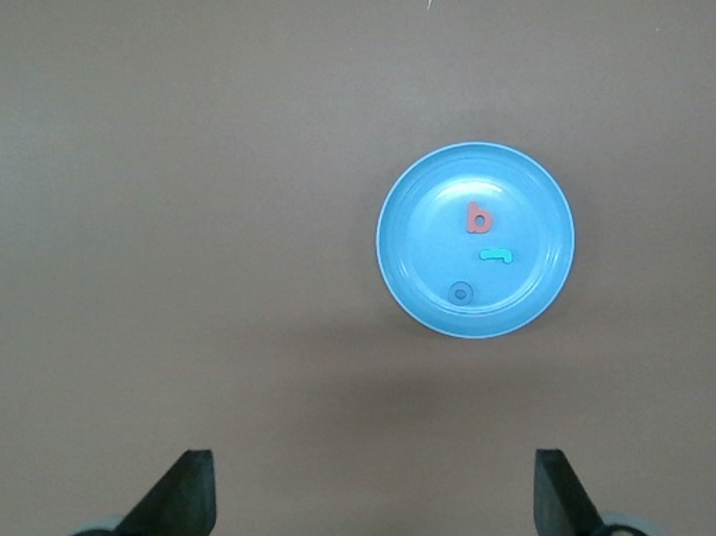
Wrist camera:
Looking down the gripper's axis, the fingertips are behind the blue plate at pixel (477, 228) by 40.3cm.
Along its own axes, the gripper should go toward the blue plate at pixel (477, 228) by 7.8cm right and 5.6cm up.
